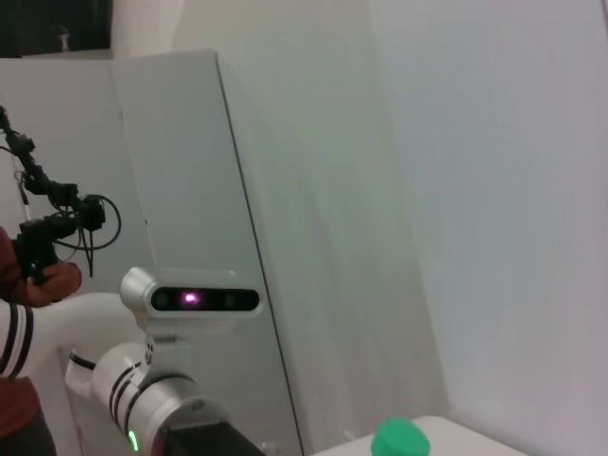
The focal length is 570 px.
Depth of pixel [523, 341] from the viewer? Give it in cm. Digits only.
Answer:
67.4
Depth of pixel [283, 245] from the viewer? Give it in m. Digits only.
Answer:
1.734
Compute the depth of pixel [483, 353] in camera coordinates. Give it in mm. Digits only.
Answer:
757
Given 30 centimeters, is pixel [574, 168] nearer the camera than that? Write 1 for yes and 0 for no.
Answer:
0
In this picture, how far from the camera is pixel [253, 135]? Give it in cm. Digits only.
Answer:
181.1
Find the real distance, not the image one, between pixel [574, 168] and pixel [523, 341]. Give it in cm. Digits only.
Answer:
22.4
